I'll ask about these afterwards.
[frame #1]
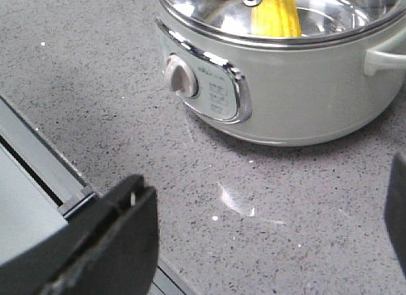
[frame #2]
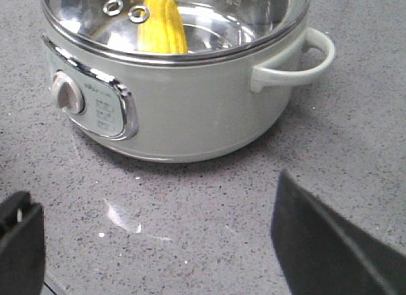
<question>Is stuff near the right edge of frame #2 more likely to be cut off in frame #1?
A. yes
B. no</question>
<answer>A.</answer>
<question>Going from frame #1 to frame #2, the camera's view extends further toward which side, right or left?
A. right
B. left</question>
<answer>A.</answer>
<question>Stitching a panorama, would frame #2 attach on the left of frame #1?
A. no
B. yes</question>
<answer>A.</answer>
